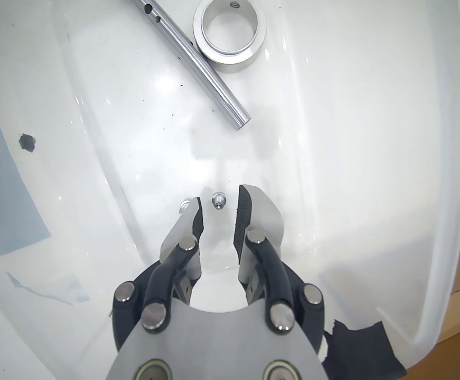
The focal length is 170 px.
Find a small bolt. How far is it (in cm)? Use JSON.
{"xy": [217, 200], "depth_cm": 15.8}
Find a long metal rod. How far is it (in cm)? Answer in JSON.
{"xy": [200, 69], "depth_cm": 12.9}
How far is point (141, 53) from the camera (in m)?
0.130
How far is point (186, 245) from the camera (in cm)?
8.5
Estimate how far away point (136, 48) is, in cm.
12.9
